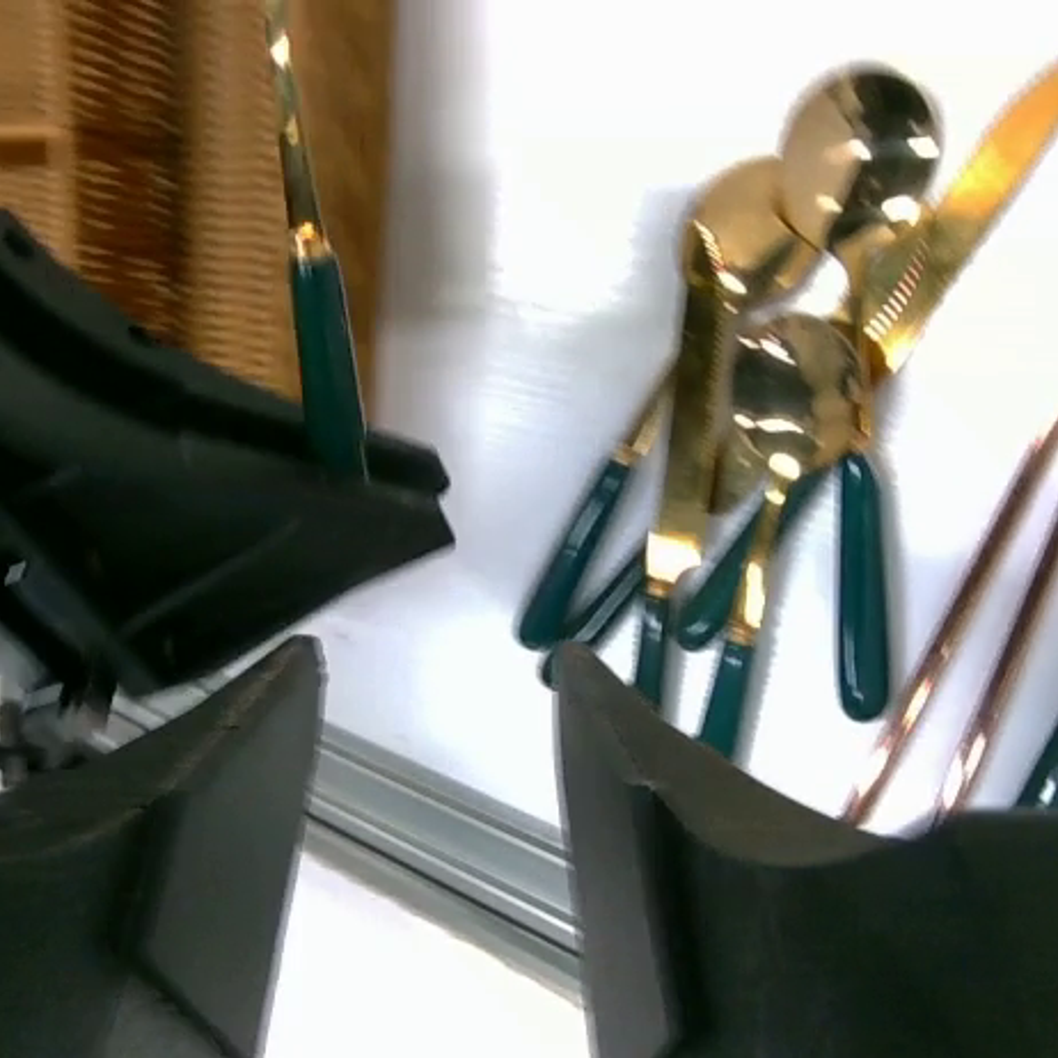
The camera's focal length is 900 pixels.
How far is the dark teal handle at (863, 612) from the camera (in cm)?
27.1
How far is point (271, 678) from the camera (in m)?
0.122
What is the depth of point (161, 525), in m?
0.193
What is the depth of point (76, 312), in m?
0.196
